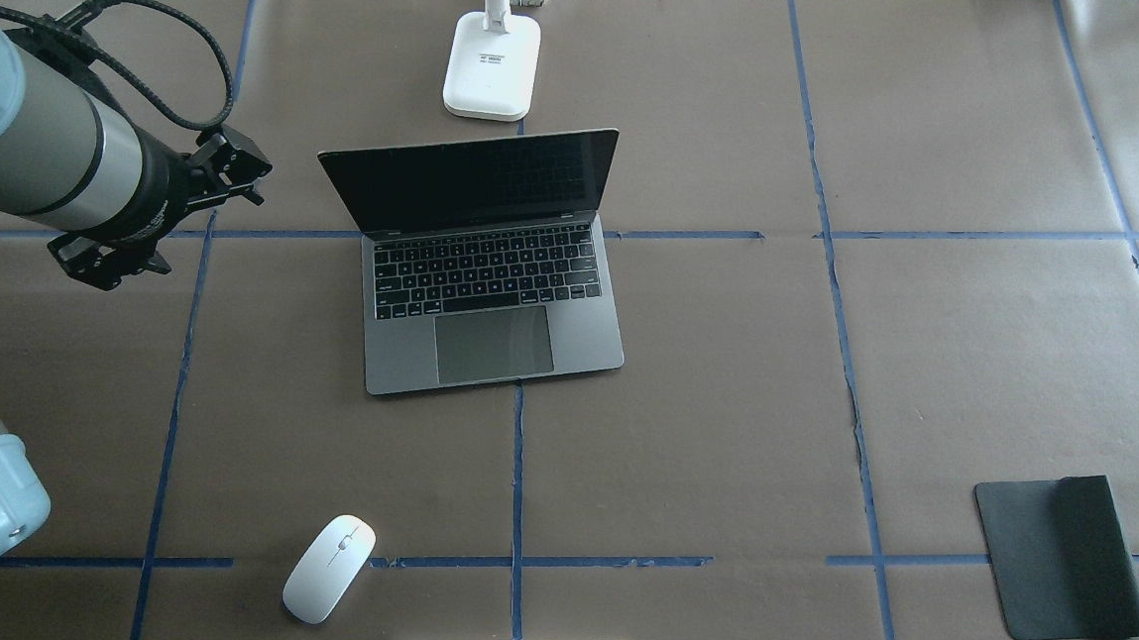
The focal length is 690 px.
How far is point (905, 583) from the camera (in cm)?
75.5
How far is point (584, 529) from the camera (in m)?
0.77
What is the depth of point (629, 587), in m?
0.75
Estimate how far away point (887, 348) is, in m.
0.85
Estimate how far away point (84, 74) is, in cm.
40.0
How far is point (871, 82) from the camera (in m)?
0.99
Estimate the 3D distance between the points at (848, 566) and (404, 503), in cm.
49.3
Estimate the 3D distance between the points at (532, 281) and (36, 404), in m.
0.60
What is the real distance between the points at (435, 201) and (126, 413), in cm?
44.5
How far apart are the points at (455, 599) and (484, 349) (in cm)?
28.0
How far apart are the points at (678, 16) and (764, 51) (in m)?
0.14
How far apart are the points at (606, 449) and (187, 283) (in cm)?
55.4
